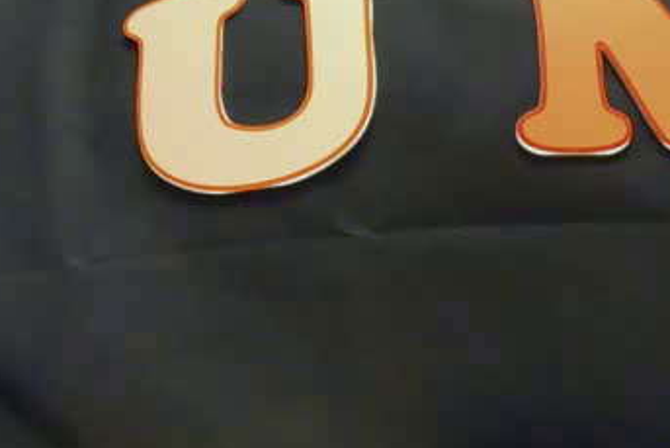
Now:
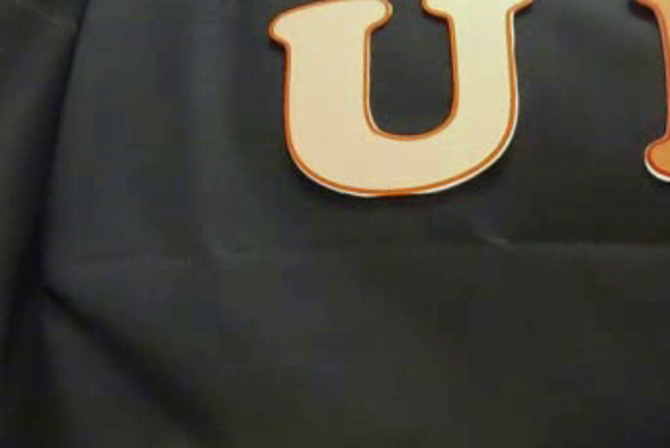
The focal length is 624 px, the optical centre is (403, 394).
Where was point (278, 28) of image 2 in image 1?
[131, 24]
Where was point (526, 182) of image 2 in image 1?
[390, 167]
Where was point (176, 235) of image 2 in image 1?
[33, 249]
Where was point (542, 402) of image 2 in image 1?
[416, 402]
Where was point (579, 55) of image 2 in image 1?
[446, 29]
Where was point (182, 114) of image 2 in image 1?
[37, 121]
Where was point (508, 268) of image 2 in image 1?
[371, 261]
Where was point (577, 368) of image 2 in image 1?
[451, 364]
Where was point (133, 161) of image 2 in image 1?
out of view
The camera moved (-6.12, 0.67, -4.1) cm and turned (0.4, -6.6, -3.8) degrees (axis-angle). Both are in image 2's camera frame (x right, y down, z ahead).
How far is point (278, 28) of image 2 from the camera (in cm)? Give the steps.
Same point in image 1: (131, 24)
Lens distortion: too large to triangulate
Estimated depth ≈ 63.6 cm
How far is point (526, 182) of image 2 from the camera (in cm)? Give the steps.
Same point in image 1: (390, 167)
Lens distortion: too large to triangulate
Estimated depth ≈ 59.8 cm
